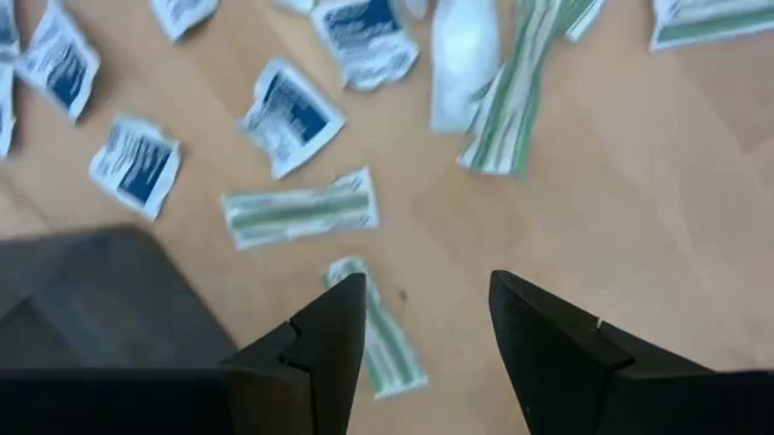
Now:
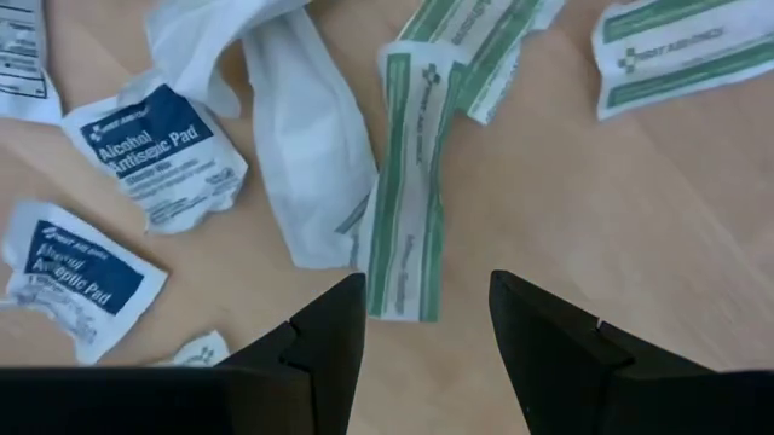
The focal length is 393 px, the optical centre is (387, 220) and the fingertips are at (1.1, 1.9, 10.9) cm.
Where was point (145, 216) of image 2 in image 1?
[343, 78]
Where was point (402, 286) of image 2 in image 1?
[502, 148]
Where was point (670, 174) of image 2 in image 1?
[696, 95]
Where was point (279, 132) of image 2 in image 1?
[445, 33]
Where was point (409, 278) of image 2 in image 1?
[507, 143]
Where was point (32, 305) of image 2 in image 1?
[255, 129]
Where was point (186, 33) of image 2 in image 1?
out of view
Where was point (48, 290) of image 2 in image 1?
[269, 120]
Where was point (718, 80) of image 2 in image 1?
[735, 30]
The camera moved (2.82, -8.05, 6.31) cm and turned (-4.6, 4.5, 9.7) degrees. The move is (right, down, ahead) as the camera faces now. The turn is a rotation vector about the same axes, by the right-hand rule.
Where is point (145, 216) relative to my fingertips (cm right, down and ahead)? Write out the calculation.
Match in image 1: (343, 78)
Lens distortion: small
Without the rotation = (343, 78) rotated by (4.6, -4.5, -9.7) degrees = (282, 52)
Parallax in y = 52 − 216 = -164 px
Pixels from centre = 52 − 220 = -168 px
Depth = (focal length × move down − pixels from centre × move ahead) ÷ parallax = (393 × (-8.05) − (-168) × 6.31) ÷ (-164) = (-3163.65 − (-1060.08)) ÷ (-164) = -2103.57 ÷ (-164) = 12.8 cm
Right of the camera = (x − centre x) × depth ÷ focal length = (145 − 387) × 12.8 ÷ 393 = -7.9 cm
Down from the camera = (y − centre y) × depth ÷ focal length = (216 − 220) × 12.8 ÷ 393 = -0.1 cm
From the fingertips = (right, down, depth) − fingertips = (-7.9, -0.1, 12.8) − (1.1, 1.9, 10.9) = (-9.0, -2.0, 1.9) cm
If I closed now, would that point be between the fingertips? no
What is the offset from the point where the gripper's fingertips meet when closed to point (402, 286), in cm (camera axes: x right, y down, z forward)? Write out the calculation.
Match in image 1: (502, 148)
Lens distortion: small
Without the rotation = (502, 148) rotated by (4.6, -4.5, -9.7) degrees = (455, 101)
Parallax in y = 101 − 286 = -185 px
Pixels from centre = 101 − 220 = -119 px
Depth = (focal length × move down − pixels from centre × move ahead) ÷ parallax = (393 × (-8.05) − (-119) × 6.31) ÷ (-185) = (-3163.65 − (-750.89)) ÷ (-185) = -2412.76 ÷ (-185) = 13.0 cm
Right of the camera = (x − centre x) × depth ÷ focal length = (402 − 387) × 13.0 ÷ 393 = 0.5 cm
Down from the camera = (y − centre y) × depth ÷ focal length = (286 − 220) × 13.0 ÷ 393 = 2.2 cm
From the fingertips = (right, down, depth) − fingertips = (0.5, 2.2, 13.0) − (1.1, 1.9, 10.9) = (-0.6, 0.3, 2.1) cm
If I closed now, would that point be between the fingertips? no
